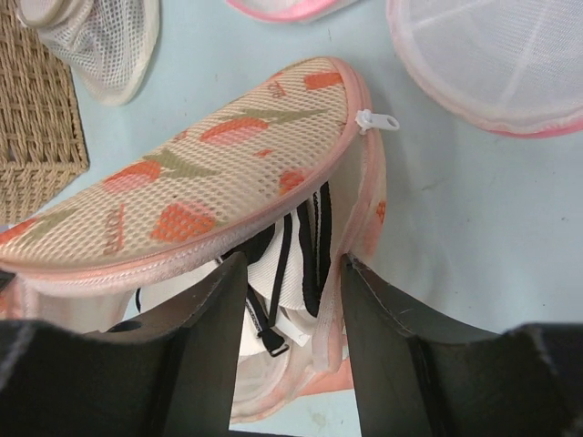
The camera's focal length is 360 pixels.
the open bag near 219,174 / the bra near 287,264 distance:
10 centimeters.
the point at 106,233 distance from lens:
13 centimeters.
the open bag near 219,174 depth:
14 centimeters.
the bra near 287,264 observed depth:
22 centimeters.
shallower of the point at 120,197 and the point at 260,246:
The point at 120,197.
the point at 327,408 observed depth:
28 centimeters.
